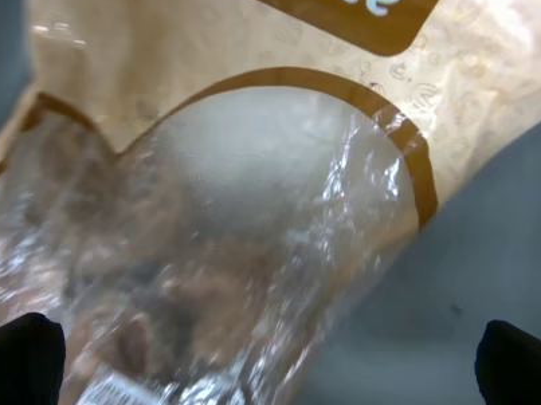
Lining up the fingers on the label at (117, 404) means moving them 1.5 inches to the left and 1.3 inches down.
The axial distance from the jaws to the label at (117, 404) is 0.3 inches.
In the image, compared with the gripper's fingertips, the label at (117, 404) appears lower.
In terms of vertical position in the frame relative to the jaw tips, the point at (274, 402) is further down.
